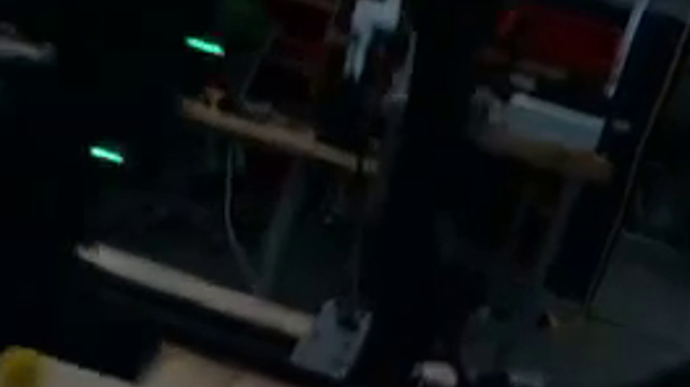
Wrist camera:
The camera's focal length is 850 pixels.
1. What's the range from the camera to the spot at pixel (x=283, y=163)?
3.329 metres
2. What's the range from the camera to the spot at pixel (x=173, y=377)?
0.674 metres
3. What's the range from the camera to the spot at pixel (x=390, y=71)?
2.817 metres
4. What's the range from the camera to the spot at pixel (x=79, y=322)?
0.293 metres
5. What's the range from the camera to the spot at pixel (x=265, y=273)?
3.335 metres
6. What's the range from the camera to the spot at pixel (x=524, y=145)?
2.651 metres
